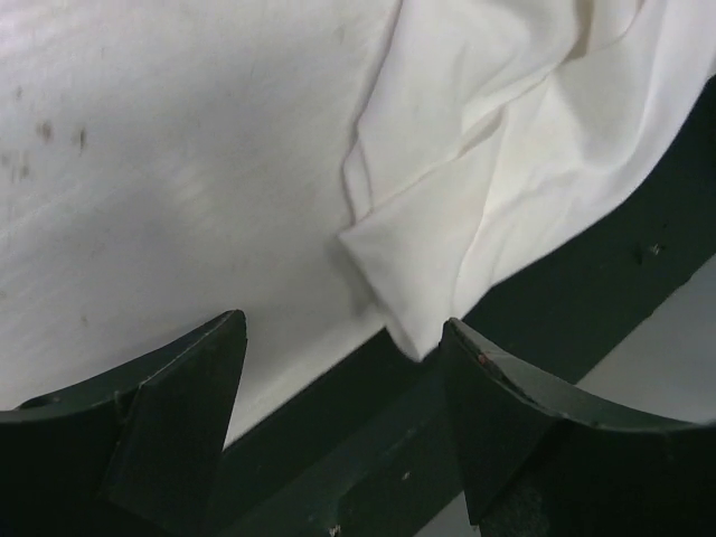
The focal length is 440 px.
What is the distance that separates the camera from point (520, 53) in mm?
166

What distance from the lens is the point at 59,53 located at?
10.6 centimetres

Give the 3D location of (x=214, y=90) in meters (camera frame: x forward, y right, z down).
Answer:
(0.125, -0.040, -0.053)

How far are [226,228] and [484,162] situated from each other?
10.8 cm

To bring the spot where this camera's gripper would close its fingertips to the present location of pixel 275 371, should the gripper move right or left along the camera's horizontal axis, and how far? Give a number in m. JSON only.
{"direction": "left", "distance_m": 0.025}

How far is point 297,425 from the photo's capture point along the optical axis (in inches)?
7.11

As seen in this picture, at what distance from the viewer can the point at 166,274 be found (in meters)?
0.135

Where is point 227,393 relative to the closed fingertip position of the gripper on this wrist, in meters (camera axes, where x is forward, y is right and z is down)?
(-0.018, -0.033, 0.019)

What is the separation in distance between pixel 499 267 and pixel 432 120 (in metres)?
0.074

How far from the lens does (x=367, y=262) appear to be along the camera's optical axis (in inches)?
6.68

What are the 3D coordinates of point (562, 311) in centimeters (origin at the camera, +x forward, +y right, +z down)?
(24.6, 11.6, 2.1)

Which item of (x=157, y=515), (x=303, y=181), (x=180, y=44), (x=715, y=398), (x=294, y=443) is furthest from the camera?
(x=715, y=398)

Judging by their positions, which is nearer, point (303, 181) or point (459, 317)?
point (303, 181)

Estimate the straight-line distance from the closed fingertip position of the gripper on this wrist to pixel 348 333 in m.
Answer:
0.030

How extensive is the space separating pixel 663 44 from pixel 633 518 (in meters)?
0.182

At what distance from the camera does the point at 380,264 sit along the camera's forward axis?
6.83 inches

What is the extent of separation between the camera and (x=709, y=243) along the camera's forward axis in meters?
0.307

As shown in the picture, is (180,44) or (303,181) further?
(303,181)

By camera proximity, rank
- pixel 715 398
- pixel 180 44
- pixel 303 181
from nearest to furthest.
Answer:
1. pixel 180 44
2. pixel 303 181
3. pixel 715 398

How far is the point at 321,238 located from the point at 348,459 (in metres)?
0.106

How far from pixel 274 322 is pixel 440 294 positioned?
69 millimetres

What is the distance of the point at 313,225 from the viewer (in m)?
0.155

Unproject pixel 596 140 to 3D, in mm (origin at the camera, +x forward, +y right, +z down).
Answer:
(189, 104, -58)

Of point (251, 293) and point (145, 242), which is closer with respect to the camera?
point (145, 242)

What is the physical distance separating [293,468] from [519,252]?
137mm

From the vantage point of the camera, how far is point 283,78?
13.3 centimetres

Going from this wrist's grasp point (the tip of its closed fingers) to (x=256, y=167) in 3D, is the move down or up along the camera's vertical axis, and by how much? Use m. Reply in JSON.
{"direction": "up", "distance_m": 0.051}
